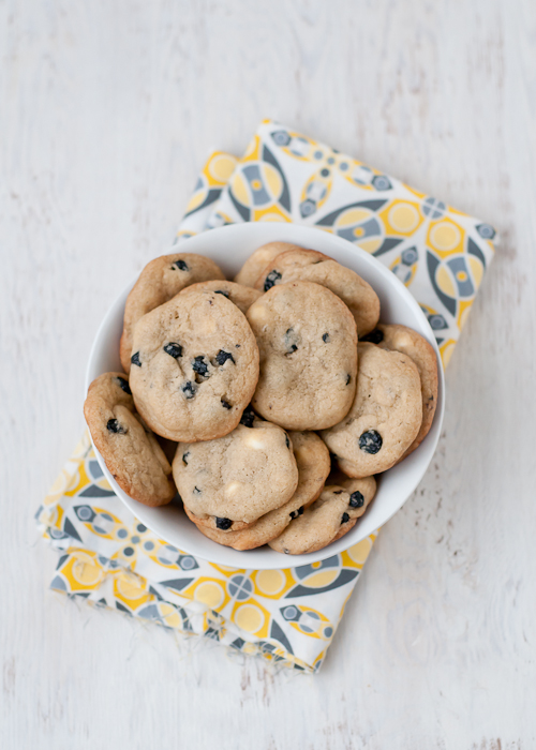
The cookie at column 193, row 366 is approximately 7.0 centimetres in width.
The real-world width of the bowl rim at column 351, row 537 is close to 17.1 centimetres.
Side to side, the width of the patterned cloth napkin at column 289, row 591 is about 17.4 centimetres.
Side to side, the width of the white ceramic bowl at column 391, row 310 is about 17.3 centimetres.
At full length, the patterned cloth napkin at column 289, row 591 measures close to 28.2 centimetres.
